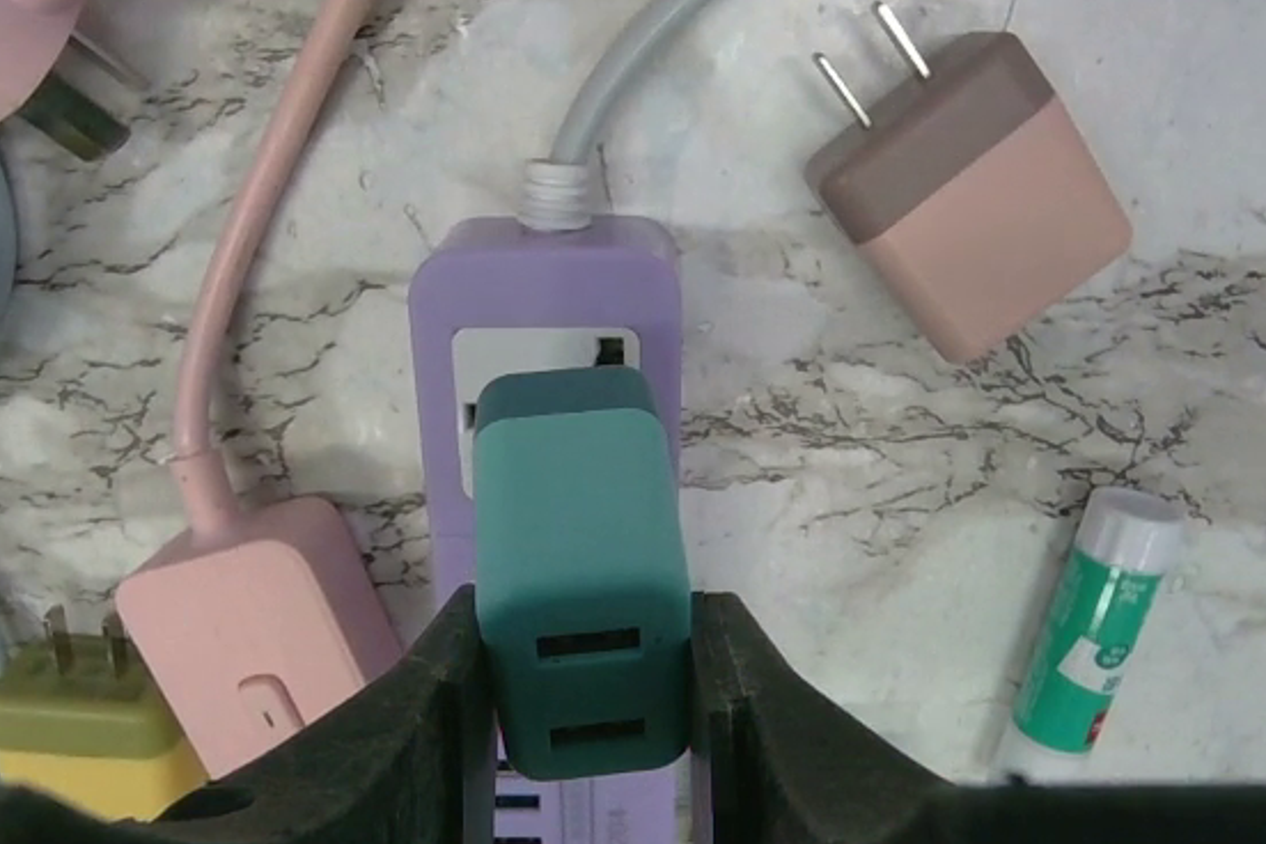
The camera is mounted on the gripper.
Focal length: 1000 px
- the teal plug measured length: 57 millimetres.
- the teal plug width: 26 millimetres.
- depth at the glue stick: 209 millimetres.
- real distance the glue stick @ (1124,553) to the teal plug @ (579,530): 137 millimetres.
